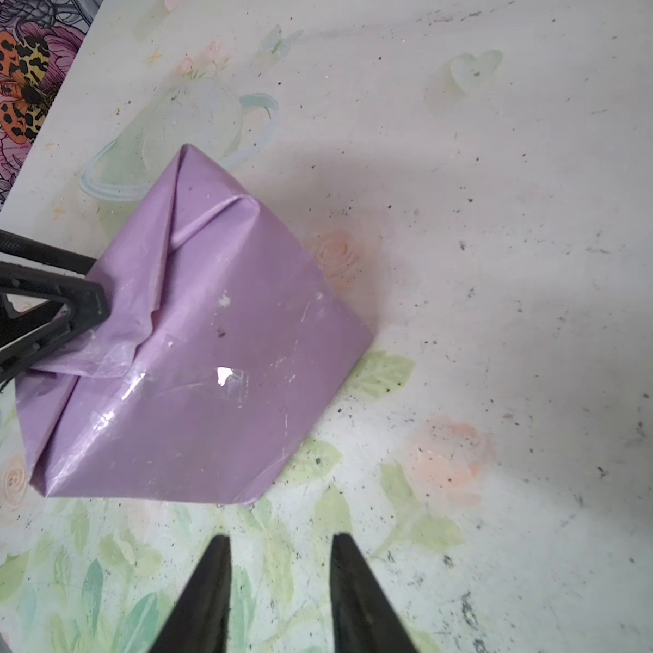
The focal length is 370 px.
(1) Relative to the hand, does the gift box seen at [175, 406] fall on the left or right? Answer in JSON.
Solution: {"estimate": "left"}
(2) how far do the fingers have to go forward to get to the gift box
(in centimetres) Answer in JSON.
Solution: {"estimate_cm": 7.3}
